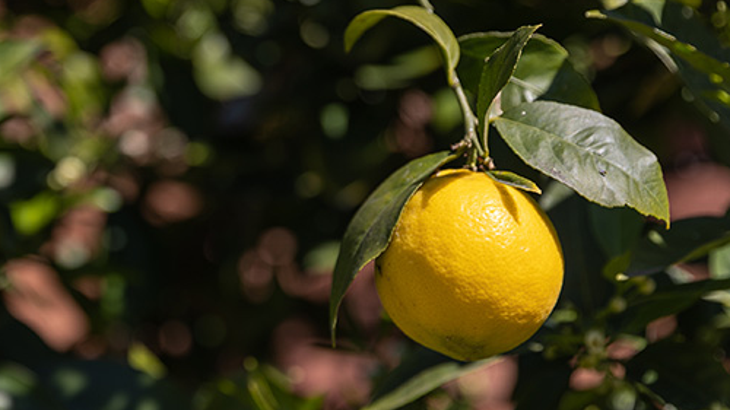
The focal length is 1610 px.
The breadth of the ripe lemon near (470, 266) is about 6 centimeters.
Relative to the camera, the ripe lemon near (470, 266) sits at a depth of 54 centimeters.
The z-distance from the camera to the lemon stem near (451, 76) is 56 centimeters.
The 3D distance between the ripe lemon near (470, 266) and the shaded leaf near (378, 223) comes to 3 centimeters.
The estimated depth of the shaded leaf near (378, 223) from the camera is 54 centimeters.
